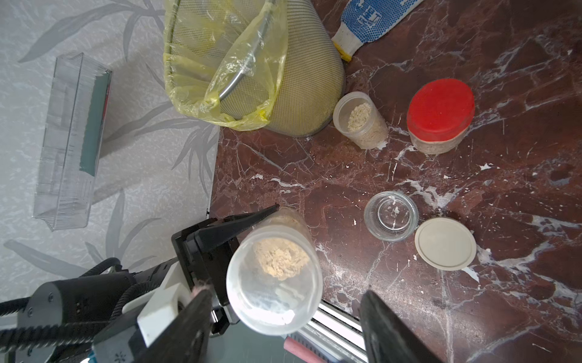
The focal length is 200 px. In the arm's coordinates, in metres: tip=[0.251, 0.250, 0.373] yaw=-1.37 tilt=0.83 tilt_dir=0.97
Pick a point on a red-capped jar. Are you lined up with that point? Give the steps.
Red-capped jar: pixel (441, 109)
Going straight down, the gripper lands at: (310, 284)
Gap right in the picture ≈ 0.064 m
Gap up in the picture ≈ 0.151 m
Picture right, in the arm's axes = (cos(yaw), sin(yaw)) = (cos(-1.37), sin(-1.37)) = (0.199, -0.980)
Picture up, in the arm's axes = (-sin(yaw), cos(yaw)) = (0.980, 0.199)
Move = gap right × picture right + gap up × picture up = 0.064 × (0.199, -0.980) + 0.151 × (0.980, 0.199) = (0.161, -0.033) m
Goal = tip + move = (0.251, 0.250) + (0.161, -0.033) = (0.412, 0.217) m
Length of the move = √(0.161² + (-0.033)²) = 0.164 m
Lined up (within 0.02 m)? 0.164 ≥ 0.02, so no
